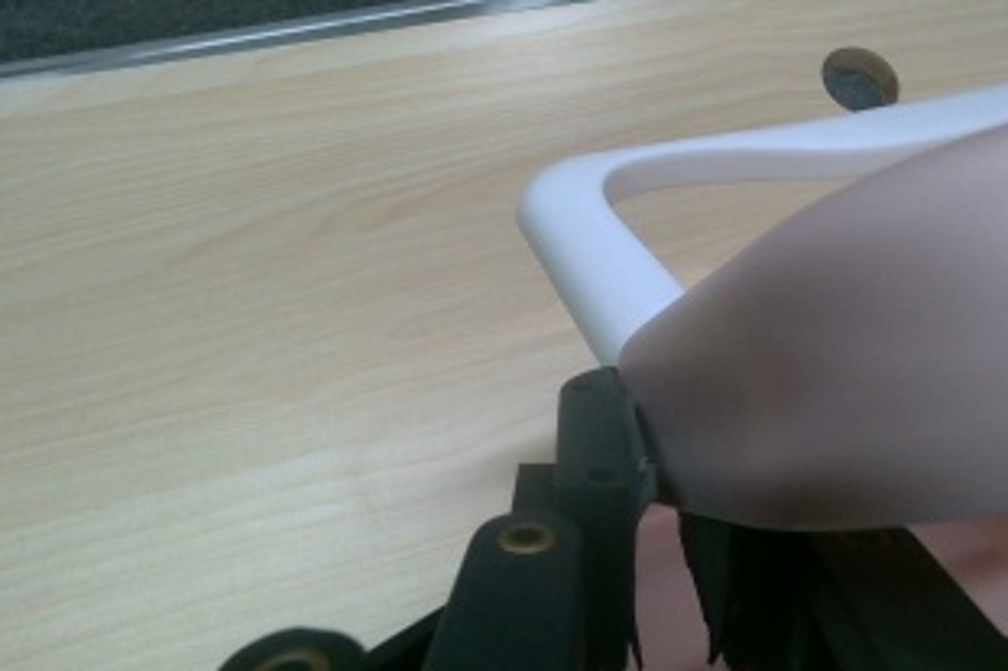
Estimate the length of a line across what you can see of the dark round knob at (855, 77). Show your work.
Real span ≈ 4.5 cm
Edges: (824, 77), (896, 77)
Span in the image = 896 − 824 = 72 px
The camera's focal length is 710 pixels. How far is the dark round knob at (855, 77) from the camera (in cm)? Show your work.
Depth = focal length × real span ÷ span in the image = 710 × 4.5 ÷ 72 = 44.4 cm
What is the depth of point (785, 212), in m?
0.381
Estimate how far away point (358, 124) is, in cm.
36.2
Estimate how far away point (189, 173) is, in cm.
34.1
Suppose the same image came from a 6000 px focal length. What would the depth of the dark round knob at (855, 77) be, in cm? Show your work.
Depth = focal length × real span ÷ span in the image = 6000 × 4.5 ÷ 72 = 375.0 cm
